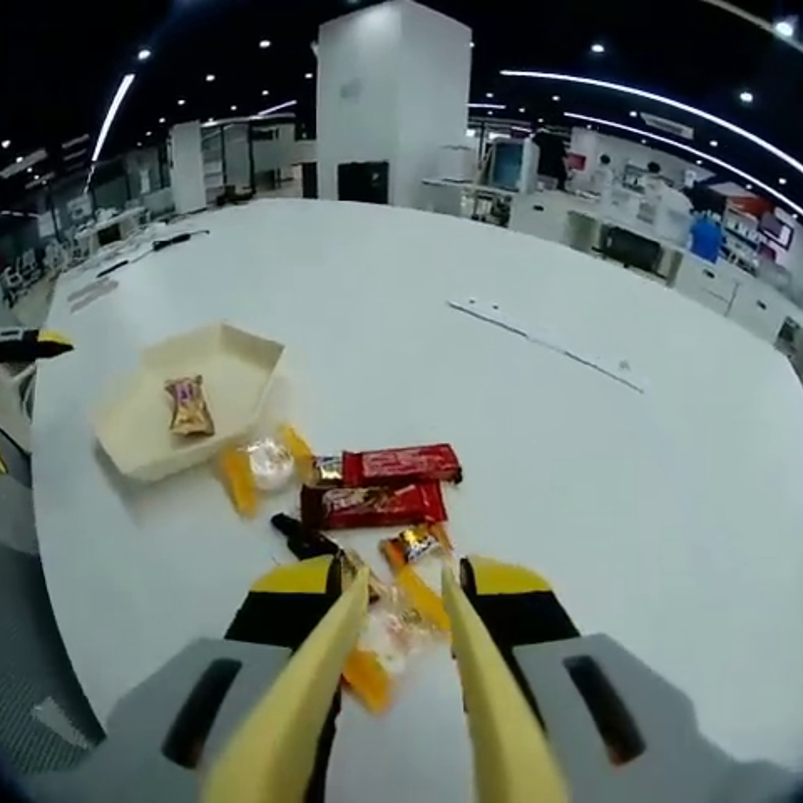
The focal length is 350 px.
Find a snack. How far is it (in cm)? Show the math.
Location: (330, 509)
Opposite edges: (301, 507), (442, 503)
Size in the image = √((442 − 301)² + (507 − 503)²) = 141 px
Physical size ≈ 9.5 cm
Distance = focal length × physical size / size in the image = 350 × 9.5 / 141 = 23.6 cm
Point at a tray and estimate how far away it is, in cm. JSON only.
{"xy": [236, 360], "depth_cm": 36.1}
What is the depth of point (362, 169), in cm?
234.7
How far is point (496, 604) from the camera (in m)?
0.077
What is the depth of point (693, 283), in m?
1.457
